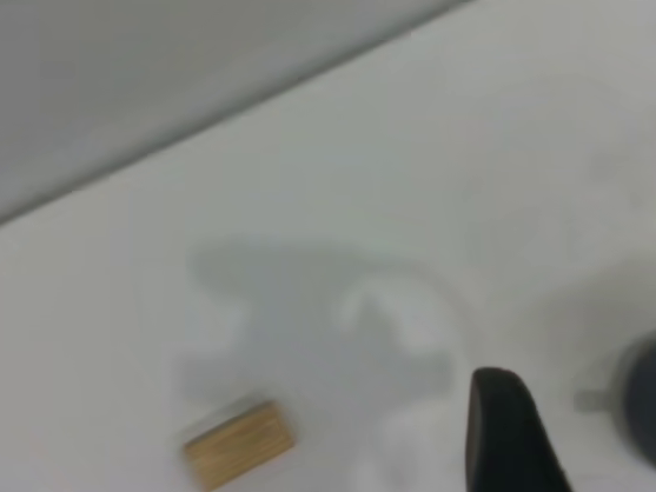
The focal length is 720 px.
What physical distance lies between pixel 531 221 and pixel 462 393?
0.395ft

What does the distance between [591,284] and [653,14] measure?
0.620ft

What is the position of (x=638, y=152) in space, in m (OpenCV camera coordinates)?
(0.205, -0.062, 0.477)

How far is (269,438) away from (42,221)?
197 millimetres

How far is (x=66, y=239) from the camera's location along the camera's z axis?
0.461 m

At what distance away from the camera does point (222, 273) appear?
0.460 meters

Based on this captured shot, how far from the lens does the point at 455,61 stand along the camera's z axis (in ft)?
1.579

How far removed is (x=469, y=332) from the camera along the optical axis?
46.0cm

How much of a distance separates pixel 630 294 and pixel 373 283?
0.166 metres

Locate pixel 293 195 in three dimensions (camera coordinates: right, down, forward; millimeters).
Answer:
(-22, -32, 467)

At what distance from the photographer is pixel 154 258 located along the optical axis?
0.460 meters

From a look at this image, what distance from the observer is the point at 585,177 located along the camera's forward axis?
1.555 ft

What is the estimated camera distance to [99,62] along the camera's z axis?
43.6 cm

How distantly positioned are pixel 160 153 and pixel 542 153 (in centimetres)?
24.9

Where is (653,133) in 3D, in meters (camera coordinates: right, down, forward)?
(0.215, -0.075, 0.479)

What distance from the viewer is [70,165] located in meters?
0.485

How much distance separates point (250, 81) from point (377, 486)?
434 millimetres

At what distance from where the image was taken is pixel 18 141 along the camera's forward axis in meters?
0.460
